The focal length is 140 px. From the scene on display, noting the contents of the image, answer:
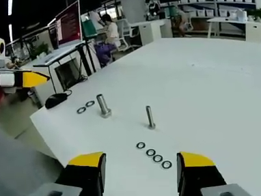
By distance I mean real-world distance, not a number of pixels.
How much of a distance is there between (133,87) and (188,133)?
287mm

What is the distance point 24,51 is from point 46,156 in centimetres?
525.9

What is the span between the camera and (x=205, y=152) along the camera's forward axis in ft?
0.772

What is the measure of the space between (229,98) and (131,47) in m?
3.618

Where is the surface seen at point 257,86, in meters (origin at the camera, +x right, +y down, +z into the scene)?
(0.415, -0.032, 0.337)

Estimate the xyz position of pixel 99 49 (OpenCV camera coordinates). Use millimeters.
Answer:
(-572, -879, 2489)

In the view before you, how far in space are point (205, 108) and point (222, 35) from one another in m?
5.052

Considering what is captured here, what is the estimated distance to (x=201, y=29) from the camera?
4.177 m

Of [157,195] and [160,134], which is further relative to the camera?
[160,134]

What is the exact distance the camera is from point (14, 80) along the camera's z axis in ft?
0.648

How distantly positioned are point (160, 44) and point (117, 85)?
24.67 inches

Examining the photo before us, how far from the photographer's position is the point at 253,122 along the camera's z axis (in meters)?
0.243

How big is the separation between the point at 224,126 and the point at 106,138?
0.281 m

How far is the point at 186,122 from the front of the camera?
319 mm

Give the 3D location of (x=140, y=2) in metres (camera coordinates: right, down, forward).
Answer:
(0.371, -3.847, 4.940)

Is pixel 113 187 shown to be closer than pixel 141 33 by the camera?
Yes

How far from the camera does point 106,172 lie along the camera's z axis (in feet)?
0.839

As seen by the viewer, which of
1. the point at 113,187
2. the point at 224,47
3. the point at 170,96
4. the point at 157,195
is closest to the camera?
the point at 157,195

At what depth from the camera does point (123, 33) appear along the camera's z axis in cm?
354.3

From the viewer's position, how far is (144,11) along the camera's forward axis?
16.534 feet

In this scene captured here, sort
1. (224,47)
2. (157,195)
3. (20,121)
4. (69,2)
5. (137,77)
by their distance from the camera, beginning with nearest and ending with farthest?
(157,195) → (137,77) → (224,47) → (69,2) → (20,121)

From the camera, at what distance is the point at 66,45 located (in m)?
0.829

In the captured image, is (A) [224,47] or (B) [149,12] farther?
(B) [149,12]
